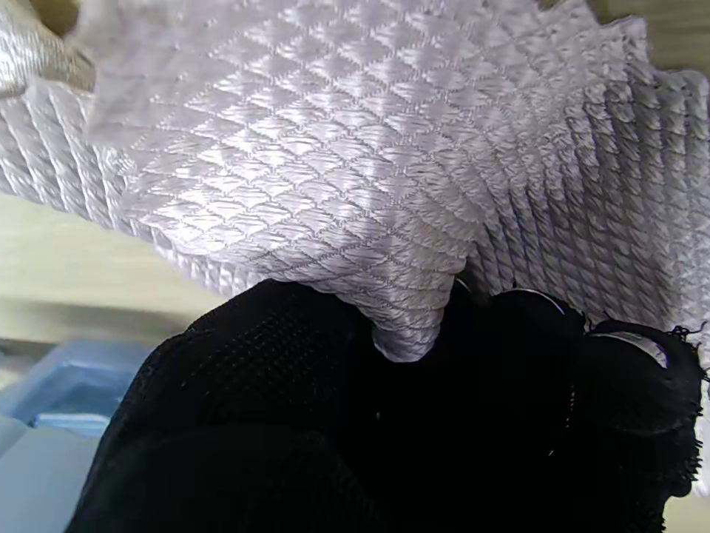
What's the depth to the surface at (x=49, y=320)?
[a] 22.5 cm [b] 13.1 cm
[a]
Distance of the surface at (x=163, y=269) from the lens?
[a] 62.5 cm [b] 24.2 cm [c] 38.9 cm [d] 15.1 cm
[d]
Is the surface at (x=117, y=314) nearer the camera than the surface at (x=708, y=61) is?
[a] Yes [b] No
[b]
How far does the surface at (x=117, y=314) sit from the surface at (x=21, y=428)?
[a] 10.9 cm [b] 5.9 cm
[b]
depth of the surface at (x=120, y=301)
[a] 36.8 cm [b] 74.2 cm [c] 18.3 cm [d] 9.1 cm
[c]
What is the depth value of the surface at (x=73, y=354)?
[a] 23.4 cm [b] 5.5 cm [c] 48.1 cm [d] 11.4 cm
[a]
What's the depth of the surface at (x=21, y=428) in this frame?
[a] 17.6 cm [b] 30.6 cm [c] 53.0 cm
[a]
